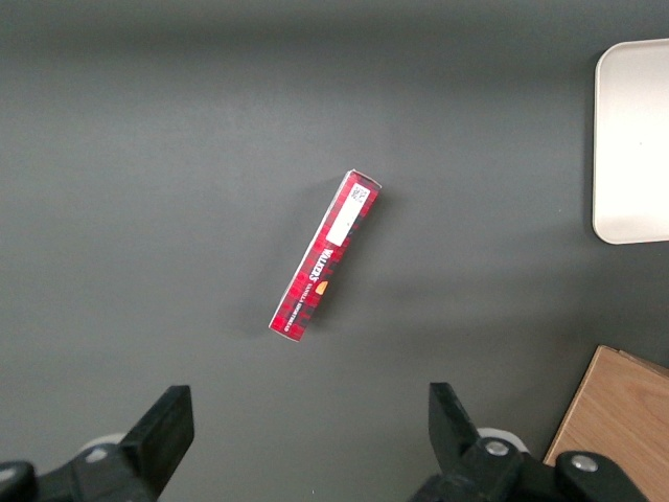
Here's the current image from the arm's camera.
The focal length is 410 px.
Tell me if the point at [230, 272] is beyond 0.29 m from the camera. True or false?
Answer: True.
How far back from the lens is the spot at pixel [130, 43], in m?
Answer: Around 0.517 m.
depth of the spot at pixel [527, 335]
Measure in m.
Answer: Around 0.575 m.
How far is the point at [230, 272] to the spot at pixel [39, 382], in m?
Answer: Around 0.326 m.
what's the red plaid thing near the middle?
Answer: It's a long, narrow Walkers box, likely shortbread packaging.
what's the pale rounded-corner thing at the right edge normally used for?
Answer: Probably holding or carrying items, like a tray
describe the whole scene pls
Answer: A slim box lies at an angle on a plain dark grey surface. A pale rounded-corner object is cut off at the upper right, and a wooden piece sits at the lower right. Two black gripper fingers reach in from the bottom edge.
